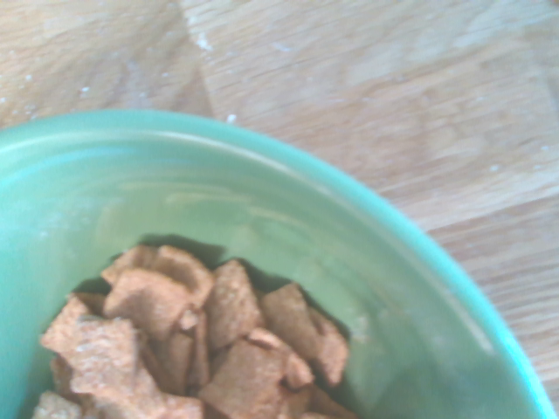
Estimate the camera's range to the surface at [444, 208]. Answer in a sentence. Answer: From where the picture was taken, the surface at [444, 208] is about 151 mm away.
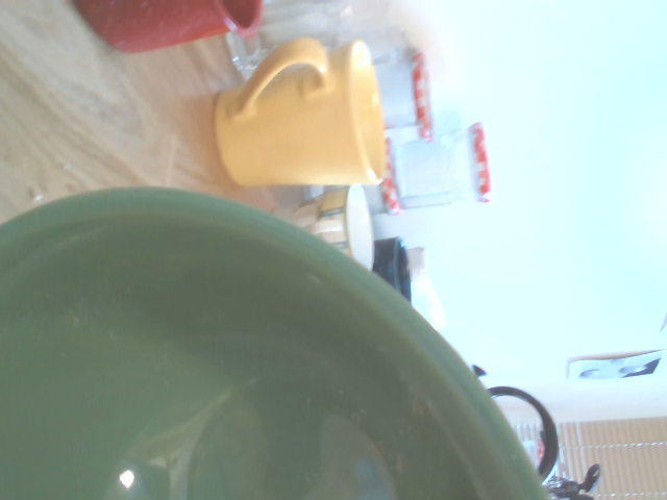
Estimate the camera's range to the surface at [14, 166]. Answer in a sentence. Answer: From where the picture was taken, the surface at [14, 166] is about 273 mm away.
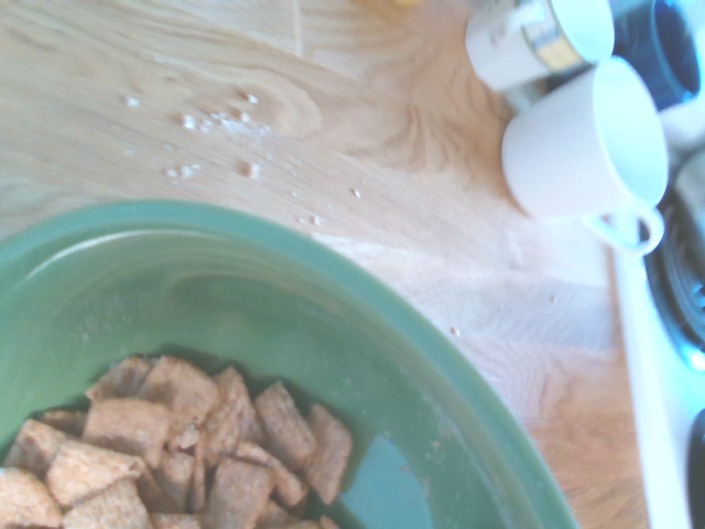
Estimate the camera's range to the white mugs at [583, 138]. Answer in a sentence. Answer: From where the picture was taken, the white mugs at [583, 138] is about 420 mm away.
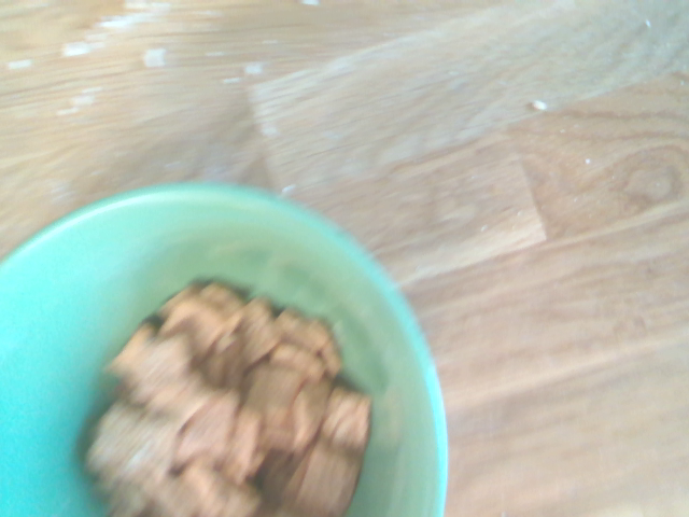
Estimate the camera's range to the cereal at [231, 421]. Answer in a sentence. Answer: From where the picture was taken, the cereal at [231, 421] is about 216 mm away.
